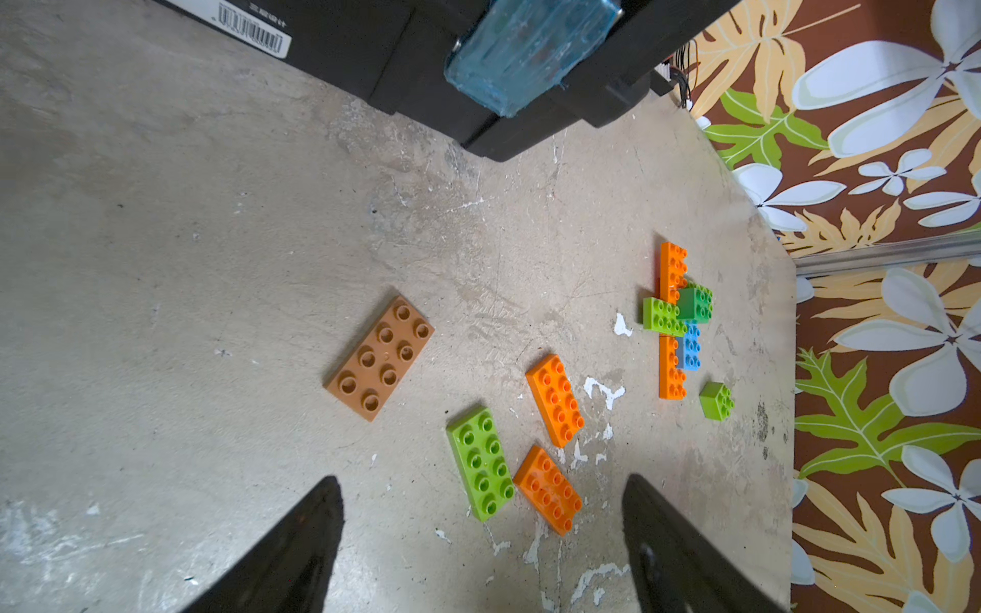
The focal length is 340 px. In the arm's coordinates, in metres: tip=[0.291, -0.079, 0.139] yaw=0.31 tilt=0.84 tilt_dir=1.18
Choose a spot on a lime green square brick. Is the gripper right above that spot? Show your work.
Lime green square brick: pixel (662, 320)
Spot straight below the gripper: (357, 422)
Error right in the picture ≈ 0.292 m
Error up in the picture ≈ 0.067 m
Picture right, in the arm's axes = (cos(yaw), sin(yaw)) = (cos(0.31), sin(0.31)) = (0.952, 0.305)
Picture up, in the arm's axes = (-sin(yaw), cos(yaw)) = (-0.305, 0.952)
Move = error right × picture right + error up × picture up = 0.292 × (0.952, 0.305) + 0.067 × (-0.305, 0.952) = (0.258, 0.153) m
Goal = tip + move = (0.291, -0.079) + (0.258, 0.153) = (0.549, 0.074) m
Length of the move = √(0.258² + 0.153²) = 0.300 m
Lined up (within 0.02 m)? 0.300 ≥ 0.02, so no
